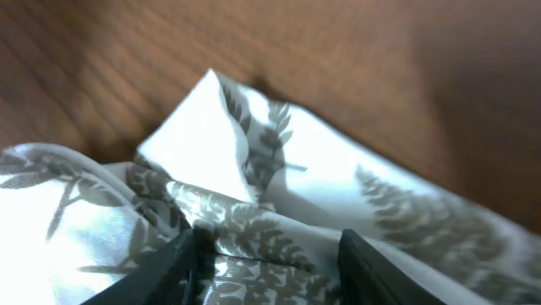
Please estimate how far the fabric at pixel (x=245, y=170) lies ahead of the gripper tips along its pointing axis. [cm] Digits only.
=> 2.4
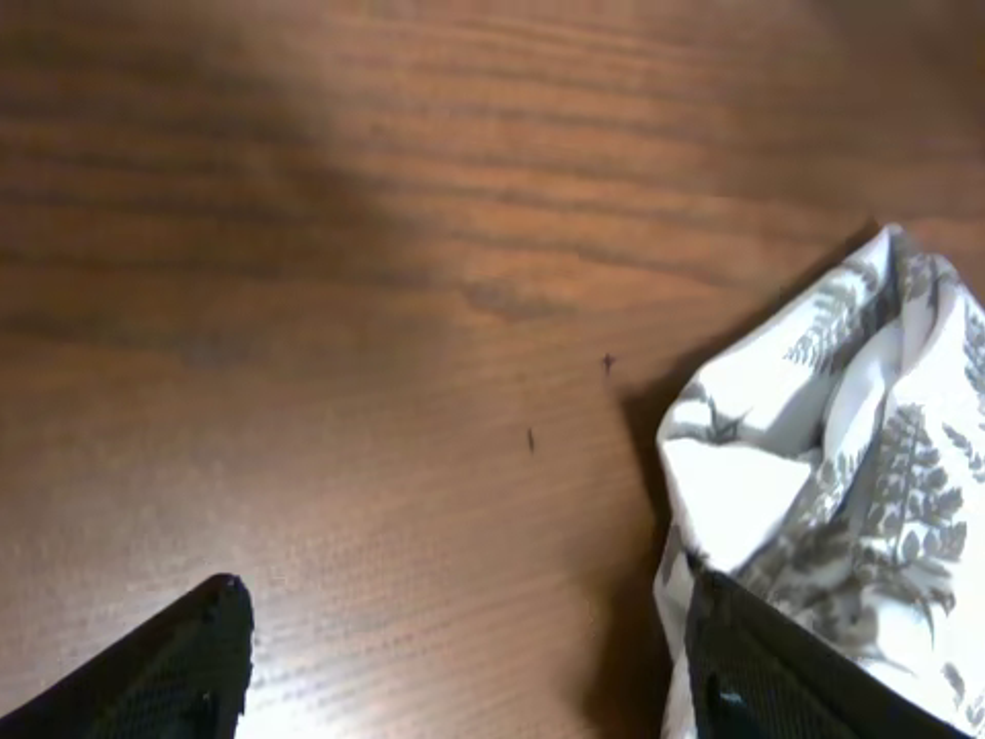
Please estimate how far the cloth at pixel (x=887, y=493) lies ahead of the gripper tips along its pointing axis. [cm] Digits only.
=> 9.8
